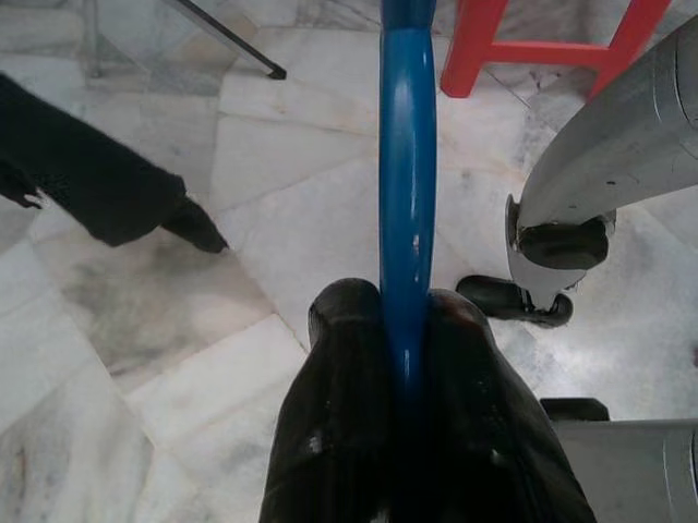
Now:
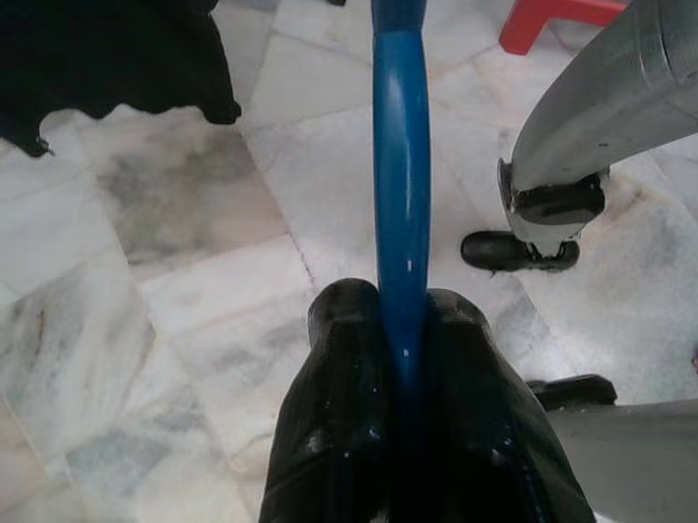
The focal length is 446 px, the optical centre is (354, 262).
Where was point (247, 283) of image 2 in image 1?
[241, 372]
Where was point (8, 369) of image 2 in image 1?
out of view
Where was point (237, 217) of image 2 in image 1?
[218, 305]
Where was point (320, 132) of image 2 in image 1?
[286, 204]
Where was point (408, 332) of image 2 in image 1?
on the gripper
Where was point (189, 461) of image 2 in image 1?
out of view
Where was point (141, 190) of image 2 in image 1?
[111, 295]
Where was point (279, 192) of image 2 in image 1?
[257, 271]
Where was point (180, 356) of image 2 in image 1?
[184, 465]
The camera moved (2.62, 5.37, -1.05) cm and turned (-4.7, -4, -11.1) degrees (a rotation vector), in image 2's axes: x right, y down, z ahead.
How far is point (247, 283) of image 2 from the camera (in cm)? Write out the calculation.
Same point in image 1: (241, 372)
Lens distortion: small
Corrected for the turn = (241, 372) rotated by (4.7, 4, 11.1) degrees = (260, 313)
Shift in y = 313 − 283 = 30 px
Pixels from centre = 313 − 262 = 51 px
Depth = (focal length × move down − pixels from centre × move ahead) / shift = (446 × 5.37 − 51 × (-1.05)) / 30 = (2395.02 − (-53.55)) / 30 = 2448.57 / 30 = 81.6 cm
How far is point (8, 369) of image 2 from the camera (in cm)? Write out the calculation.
Same point in image 1: out of view, so can't triangulate
Estimated depth ≈ 84.4 cm
